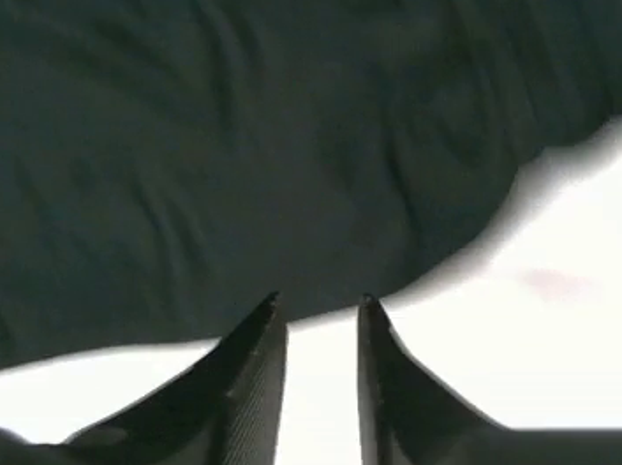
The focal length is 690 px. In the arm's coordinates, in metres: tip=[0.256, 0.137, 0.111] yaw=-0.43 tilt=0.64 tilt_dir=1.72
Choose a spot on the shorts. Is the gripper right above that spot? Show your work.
Shorts: pixel (140, 62)
Spot straight below the gripper: (441, 186)
Error right in the picture ≈ -0.117 m
Error up in the picture ≈ 0.035 m
Picture right, in the arm's axes = (cos(yaw), sin(yaw)) = (cos(-0.43), sin(-0.43)) = (0.909, -0.417)
Picture up, in the arm's axes = (-sin(yaw), cos(yaw)) = (0.417, 0.909)
Move = error right * picture right + error up * picture up = -0.117 * (0.909, -0.417) + 0.035 * (0.417, 0.909) = (-0.092, 0.081) m
New position = tip + move = (0.256, 0.137) + (-0.092, 0.081) = (0.164, 0.218) m
Length of the move = sqrt((-0.092)^2 + 0.081^2) = 0.123 m
Lined up (within 0.02 m)? 0.123 >= 0.02, so no
